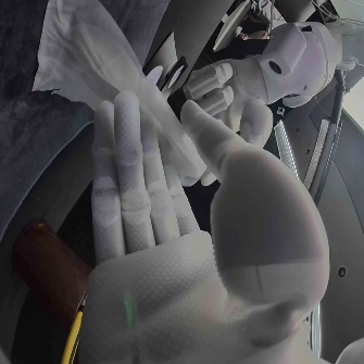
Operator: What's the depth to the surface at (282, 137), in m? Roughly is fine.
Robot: 2.07
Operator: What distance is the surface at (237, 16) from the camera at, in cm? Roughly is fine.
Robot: 96
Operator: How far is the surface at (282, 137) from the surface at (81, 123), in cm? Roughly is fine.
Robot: 270
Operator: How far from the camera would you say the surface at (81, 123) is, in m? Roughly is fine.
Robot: 0.17
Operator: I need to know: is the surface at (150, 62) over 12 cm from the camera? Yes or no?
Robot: yes
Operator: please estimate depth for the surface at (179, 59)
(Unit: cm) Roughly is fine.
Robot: 38
